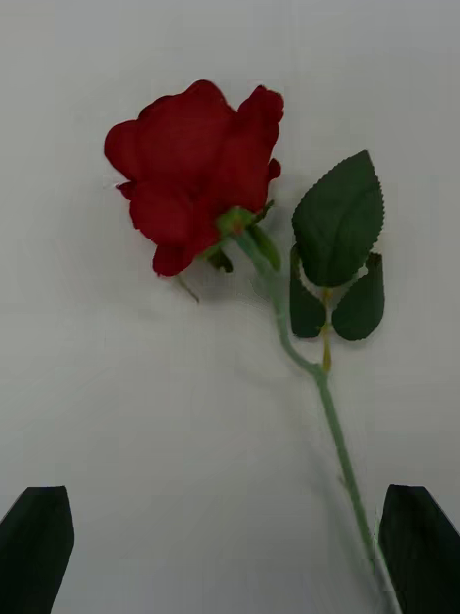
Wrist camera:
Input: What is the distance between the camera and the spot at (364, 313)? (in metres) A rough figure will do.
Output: 0.20 m
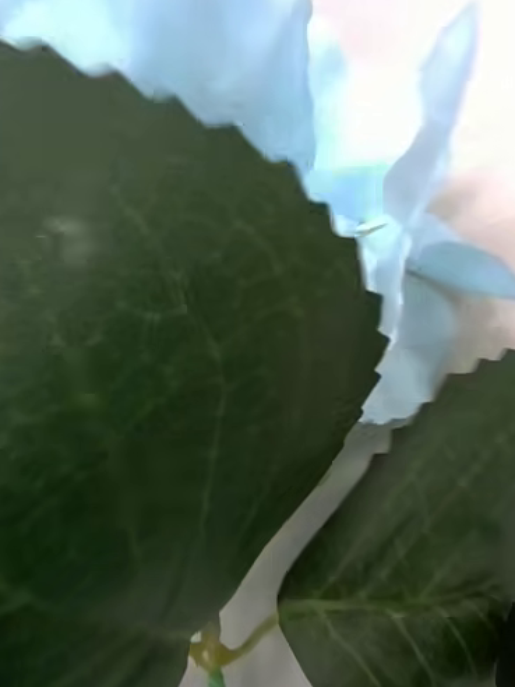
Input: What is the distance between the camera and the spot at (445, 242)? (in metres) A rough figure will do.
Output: 0.13 m
